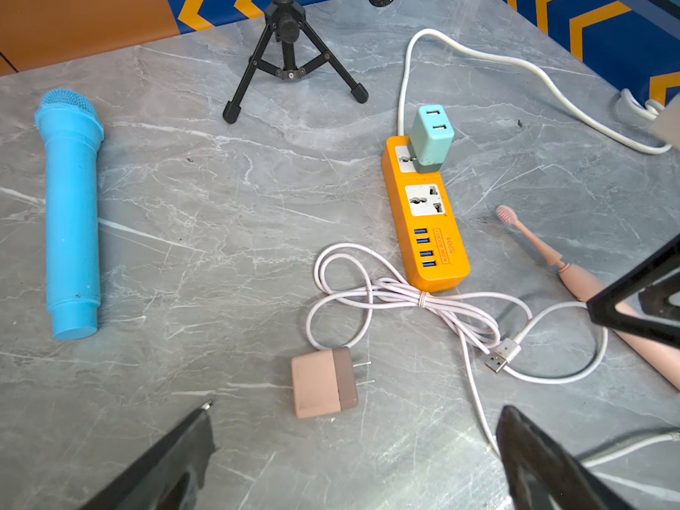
Hey, how wide's the teal adapter at pixel <431, 137>? Roughly is fine. 4 centimeters.
Please give distance of the orange power strip at pixel <436, 266> from the teal adapter at pixel <431, 137>. Roughly is fine. 11 centimeters.
